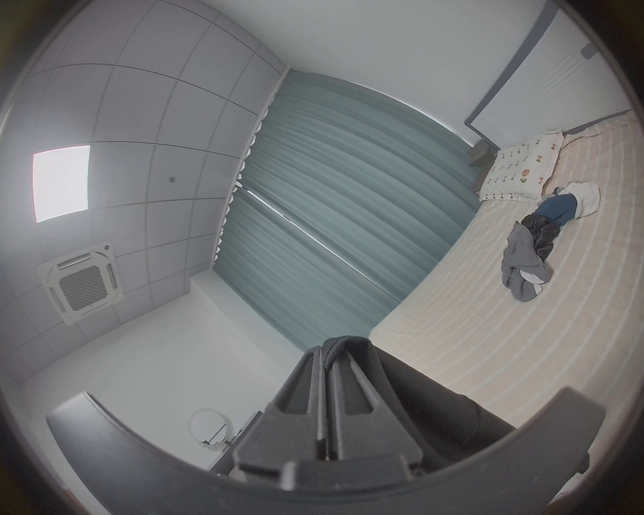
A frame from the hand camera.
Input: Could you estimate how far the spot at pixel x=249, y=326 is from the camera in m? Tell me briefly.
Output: It's 2.43 meters away.
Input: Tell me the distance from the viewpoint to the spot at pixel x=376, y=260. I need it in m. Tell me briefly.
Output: 1.74 meters or so.
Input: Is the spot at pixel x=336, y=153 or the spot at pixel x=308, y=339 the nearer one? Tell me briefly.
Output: It looks like the spot at pixel x=336, y=153 is nearer.
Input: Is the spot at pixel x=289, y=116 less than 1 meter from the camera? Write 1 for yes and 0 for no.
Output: 0
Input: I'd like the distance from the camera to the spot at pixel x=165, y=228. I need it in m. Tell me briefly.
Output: About 1.62 meters.
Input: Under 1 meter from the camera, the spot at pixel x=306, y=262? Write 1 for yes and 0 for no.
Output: 0
